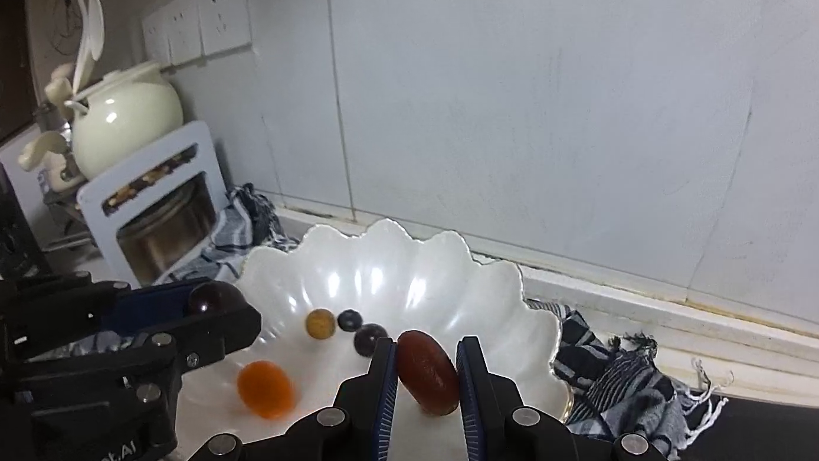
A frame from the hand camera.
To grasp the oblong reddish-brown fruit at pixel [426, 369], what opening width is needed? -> 17 millimetres.
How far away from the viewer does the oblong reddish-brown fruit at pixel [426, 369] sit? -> 110 millimetres.
